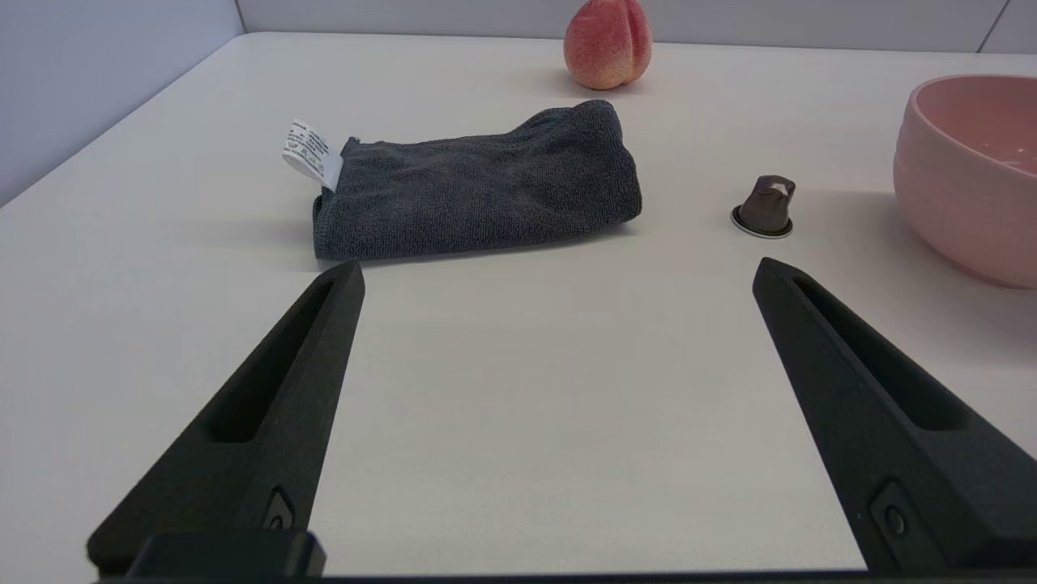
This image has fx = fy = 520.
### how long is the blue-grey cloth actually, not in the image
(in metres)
0.180 m

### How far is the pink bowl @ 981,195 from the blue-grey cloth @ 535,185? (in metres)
0.216 m

